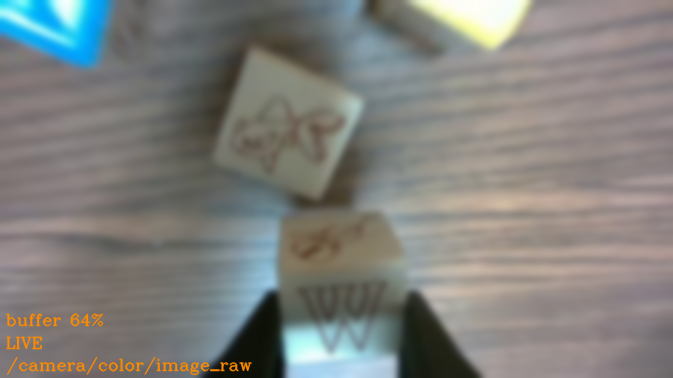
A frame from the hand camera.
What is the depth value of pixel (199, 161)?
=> That's 11.7 centimeters.
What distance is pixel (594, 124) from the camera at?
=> 12.7 centimeters or so.
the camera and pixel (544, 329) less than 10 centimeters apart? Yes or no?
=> No.
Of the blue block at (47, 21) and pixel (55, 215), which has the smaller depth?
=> The blue block at (47, 21) is the nearer one.
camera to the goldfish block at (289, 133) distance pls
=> 8.7 centimeters or so.
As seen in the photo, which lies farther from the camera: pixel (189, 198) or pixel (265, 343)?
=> Pixel (189, 198) is more distant.
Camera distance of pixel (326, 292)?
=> Approximately 7.5 centimeters.
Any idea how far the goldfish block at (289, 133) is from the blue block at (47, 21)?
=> Best guess: 5.6 centimeters.
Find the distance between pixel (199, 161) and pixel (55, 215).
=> That's roughly 5.5 centimeters.
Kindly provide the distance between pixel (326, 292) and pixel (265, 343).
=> About 1.7 centimeters.
